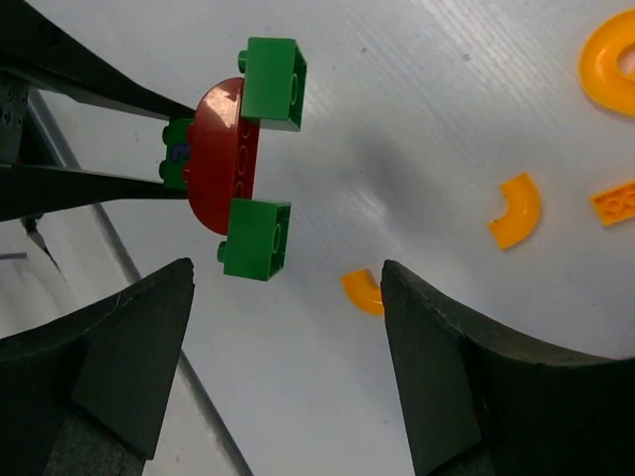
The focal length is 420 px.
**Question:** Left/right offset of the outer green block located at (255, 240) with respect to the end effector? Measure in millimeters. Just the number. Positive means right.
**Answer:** -13

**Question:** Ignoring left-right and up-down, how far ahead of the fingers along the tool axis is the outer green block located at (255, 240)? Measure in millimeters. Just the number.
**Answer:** 19

